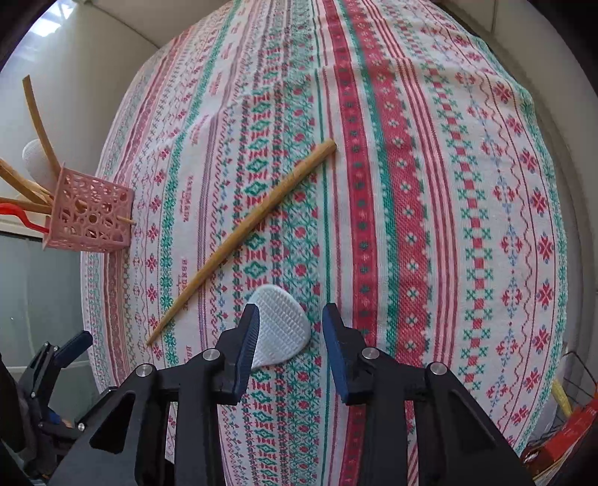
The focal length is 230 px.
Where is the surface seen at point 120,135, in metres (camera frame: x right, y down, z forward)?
(-0.304, -0.206, 0.280)

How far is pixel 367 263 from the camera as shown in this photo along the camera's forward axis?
0.120 m

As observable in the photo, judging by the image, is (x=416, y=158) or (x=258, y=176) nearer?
(x=416, y=158)

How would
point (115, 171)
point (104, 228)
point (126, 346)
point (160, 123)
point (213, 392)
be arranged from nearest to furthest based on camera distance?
1. point (213, 392)
2. point (104, 228)
3. point (126, 346)
4. point (160, 123)
5. point (115, 171)

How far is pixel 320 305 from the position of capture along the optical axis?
128 millimetres

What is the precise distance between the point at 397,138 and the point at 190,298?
0.186 m

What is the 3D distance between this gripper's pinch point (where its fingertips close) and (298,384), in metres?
0.047

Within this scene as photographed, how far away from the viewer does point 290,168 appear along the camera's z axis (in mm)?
142

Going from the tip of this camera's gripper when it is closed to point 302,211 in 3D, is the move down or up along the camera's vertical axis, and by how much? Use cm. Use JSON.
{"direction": "up", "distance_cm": 6.2}

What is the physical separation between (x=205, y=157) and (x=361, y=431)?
238 millimetres

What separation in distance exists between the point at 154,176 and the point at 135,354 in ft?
0.652

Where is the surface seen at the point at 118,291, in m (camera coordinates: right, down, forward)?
(-0.209, 0.047, 0.215)

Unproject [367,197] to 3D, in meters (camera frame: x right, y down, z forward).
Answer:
(0.043, -0.031, 0.123)

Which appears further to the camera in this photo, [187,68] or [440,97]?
[187,68]

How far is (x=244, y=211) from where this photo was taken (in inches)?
6.00

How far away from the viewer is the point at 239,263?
0.494 ft

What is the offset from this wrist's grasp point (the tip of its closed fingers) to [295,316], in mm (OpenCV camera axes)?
(0, 1, 2)

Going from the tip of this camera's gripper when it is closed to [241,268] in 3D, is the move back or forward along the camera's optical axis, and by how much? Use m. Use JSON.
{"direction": "forward", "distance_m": 0.021}

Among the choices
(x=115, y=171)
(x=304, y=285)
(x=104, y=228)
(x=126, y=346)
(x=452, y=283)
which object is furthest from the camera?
(x=115, y=171)

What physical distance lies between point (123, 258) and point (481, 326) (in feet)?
1.069

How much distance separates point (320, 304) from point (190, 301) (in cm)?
10.4

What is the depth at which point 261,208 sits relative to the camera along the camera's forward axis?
14.2cm

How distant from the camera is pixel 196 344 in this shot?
0.161 m

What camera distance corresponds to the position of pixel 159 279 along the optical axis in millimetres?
183

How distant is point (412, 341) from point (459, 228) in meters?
0.067

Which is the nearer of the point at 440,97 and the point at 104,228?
the point at 440,97

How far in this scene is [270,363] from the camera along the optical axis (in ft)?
0.445
